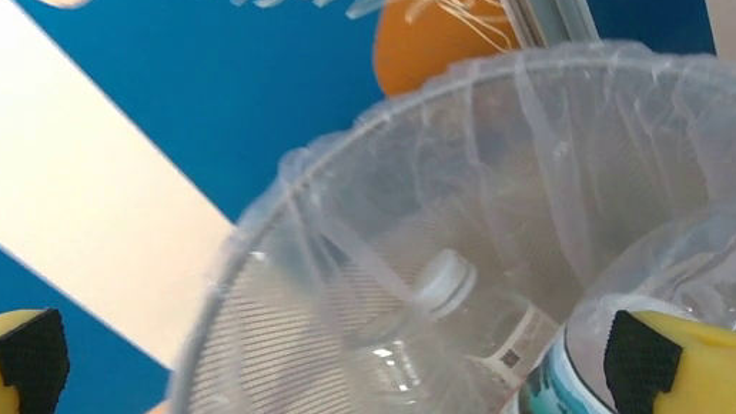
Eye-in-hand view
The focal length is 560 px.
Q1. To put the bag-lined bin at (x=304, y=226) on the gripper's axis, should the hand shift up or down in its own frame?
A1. Down.

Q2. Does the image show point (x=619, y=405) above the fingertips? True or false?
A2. False.

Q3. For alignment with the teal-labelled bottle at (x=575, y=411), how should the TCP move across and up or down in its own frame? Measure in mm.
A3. 84 mm right and 100 mm down.

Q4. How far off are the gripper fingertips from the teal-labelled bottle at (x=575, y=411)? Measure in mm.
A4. About 145 mm.

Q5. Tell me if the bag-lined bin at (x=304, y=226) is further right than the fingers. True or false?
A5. False.

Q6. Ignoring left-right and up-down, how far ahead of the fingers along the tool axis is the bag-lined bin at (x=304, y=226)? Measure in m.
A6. About 0.184 m.

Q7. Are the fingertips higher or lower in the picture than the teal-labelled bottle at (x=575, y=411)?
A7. Higher.

